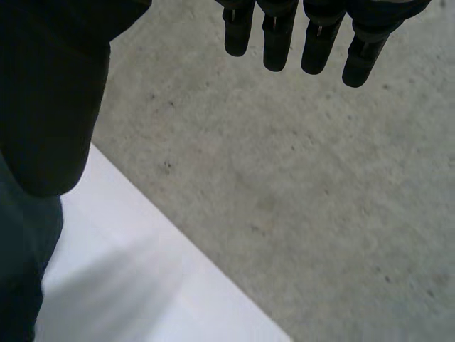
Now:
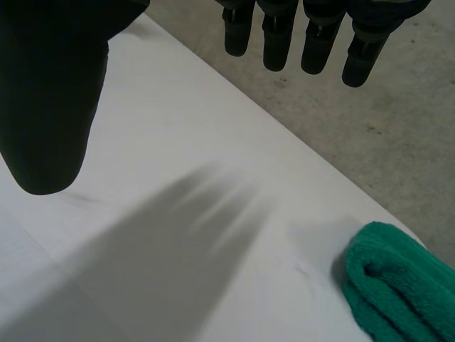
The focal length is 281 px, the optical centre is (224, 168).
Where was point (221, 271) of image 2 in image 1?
out of view
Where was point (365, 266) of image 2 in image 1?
out of view
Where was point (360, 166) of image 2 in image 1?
[244, 267]
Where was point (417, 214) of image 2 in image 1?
[299, 322]
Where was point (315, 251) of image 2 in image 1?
out of view
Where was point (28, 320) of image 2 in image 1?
out of view
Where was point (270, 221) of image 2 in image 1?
out of view
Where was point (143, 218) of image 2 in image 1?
out of view
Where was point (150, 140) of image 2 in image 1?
out of view
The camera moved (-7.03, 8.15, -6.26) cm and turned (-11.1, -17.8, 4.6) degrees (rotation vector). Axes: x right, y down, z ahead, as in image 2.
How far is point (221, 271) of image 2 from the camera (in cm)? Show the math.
Match in image 1: out of view, so can't triangulate
Estimated depth ≈ 21.9 cm
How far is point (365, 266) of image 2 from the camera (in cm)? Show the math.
Match in image 1: out of view, so can't triangulate
Estimated depth ≈ 25.6 cm
